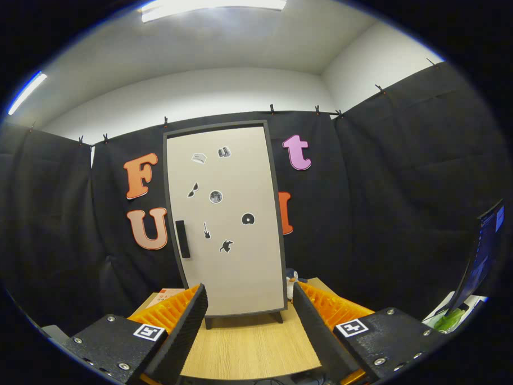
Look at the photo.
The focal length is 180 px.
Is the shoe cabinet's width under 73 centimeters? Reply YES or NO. YES
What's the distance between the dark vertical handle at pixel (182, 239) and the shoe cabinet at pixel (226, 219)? 16.1 centimeters
